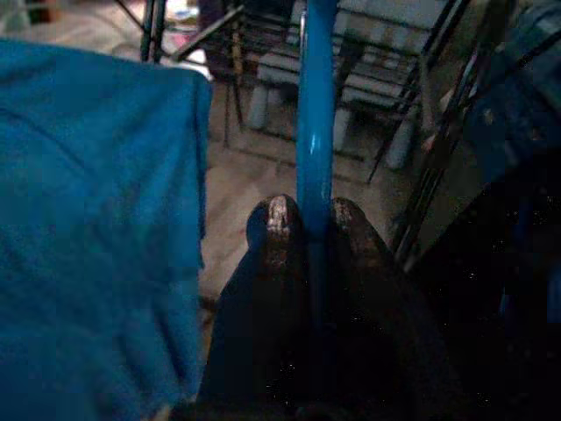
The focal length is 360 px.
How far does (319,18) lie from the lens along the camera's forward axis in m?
0.089

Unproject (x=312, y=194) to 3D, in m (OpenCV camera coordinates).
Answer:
(0.008, -0.003, 0.085)

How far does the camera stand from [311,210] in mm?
85

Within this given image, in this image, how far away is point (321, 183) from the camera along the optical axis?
0.280 feet

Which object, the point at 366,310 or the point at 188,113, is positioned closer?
the point at 366,310

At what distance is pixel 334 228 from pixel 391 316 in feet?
0.089

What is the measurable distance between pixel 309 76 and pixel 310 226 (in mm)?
37

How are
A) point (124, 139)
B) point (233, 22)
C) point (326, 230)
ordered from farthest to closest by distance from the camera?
point (233, 22), point (124, 139), point (326, 230)

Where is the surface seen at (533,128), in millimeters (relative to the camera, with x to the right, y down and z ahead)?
(381, -119, 533)

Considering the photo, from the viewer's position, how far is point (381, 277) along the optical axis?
0.065 m

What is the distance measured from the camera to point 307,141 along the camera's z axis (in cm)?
8.6

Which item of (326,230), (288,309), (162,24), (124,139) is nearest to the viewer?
(288,309)

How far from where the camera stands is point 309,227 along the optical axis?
85 mm

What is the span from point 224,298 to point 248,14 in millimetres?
1109

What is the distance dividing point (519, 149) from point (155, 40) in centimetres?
64.5

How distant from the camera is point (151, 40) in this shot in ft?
2.070

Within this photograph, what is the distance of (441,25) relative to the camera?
842 mm

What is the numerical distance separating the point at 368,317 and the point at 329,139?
4.5 centimetres

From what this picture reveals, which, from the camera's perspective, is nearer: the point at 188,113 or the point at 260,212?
the point at 260,212

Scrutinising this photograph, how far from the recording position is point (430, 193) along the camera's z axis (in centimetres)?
63.6

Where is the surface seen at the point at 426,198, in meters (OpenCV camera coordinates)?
(0.264, -0.016, 0.643)

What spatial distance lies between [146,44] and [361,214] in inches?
26.08

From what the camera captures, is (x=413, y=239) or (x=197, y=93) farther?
(x=413, y=239)
